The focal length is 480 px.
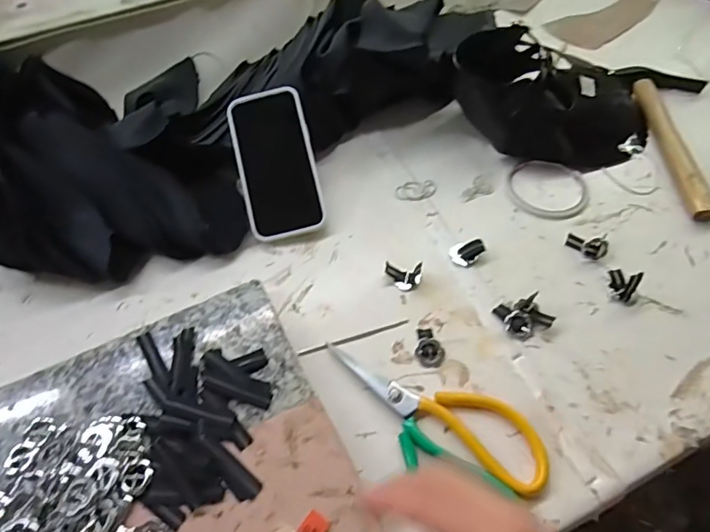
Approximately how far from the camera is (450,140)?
593mm

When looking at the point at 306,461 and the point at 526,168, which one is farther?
the point at 526,168

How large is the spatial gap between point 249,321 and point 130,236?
0.544 feet

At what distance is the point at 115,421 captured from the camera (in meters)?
0.38

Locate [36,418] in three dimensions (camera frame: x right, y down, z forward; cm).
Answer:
(-25.9, 12.3, 38.1)

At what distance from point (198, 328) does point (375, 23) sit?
36.7 centimetres

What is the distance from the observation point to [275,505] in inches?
13.73

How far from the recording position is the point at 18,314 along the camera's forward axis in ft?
1.52

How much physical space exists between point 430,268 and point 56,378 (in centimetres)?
35.5

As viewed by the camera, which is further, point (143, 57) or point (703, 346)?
point (143, 57)

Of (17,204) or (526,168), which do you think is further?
(526,168)

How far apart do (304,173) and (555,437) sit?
334mm

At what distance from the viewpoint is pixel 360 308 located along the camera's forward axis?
18.39 inches

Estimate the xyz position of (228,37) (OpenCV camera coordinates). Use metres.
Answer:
(-0.191, -0.344, 0.692)

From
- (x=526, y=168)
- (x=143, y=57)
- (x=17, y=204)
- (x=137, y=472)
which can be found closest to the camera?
(x=137, y=472)

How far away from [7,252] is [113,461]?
269 millimetres

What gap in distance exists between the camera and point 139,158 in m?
0.50

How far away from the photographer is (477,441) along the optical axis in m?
0.40

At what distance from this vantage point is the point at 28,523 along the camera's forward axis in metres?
0.33

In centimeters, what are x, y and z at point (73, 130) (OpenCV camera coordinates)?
(-29.8, -14.3, 48.2)

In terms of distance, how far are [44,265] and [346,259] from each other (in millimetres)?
313

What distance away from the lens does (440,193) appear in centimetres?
54.7

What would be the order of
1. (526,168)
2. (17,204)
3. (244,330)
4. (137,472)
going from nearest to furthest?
(137,472) → (244,330) → (17,204) → (526,168)
